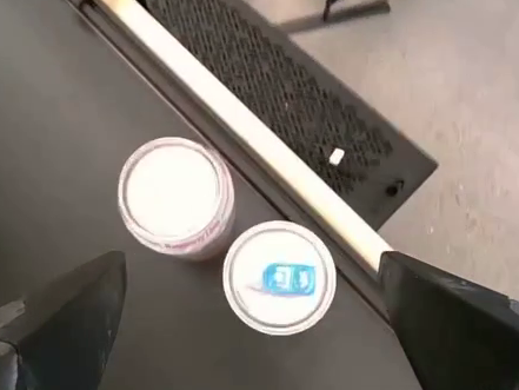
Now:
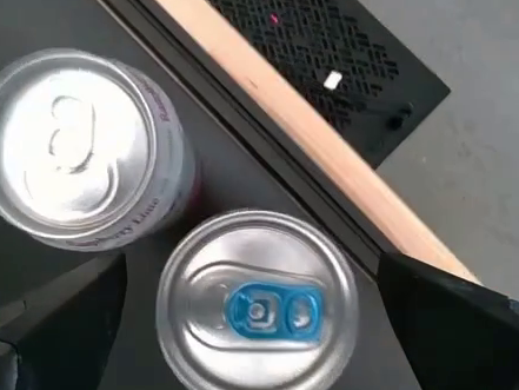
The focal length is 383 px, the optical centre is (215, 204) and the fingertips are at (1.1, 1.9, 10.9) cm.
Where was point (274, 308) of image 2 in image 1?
[289, 276]
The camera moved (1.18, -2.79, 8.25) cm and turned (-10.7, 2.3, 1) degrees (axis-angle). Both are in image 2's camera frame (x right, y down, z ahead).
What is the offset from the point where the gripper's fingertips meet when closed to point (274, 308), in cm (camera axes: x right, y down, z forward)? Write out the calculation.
In image 1: (289, 276)
Lens distortion: small
Corrected for the turn = (289, 276) rotated by (10.7, -2.3, -1) degrees = (273, 202)
Disparity in y = 202 - 308 = -106 px
Pixels from centre = 202 - 204 = -2 px
Depth = (focal length * move down - pixels from centre * move ahead) / disparity = (383 * (-2.79) - (-2) * 8.25) / (-106) = (-1068.57 - (-16.5)) / (-106) = -1052.07 / (-106) = 9.9 cm
Right of the camera = (x - centre x) * depth / focal length = (274 - 215) * 9.9 / 383 = 1.5 cm
Down from the camera = (y - centre y) * depth / focal length = (308 - 204) * 9.9 / 383 = 2.7 cm
Offset = (right, down, depth) - fingertips = (1.5, 2.7, 9.9) - (1.1, 1.9, 10.9) = (0.4, 0.8, -1.0) cm
Between the fingers? yes
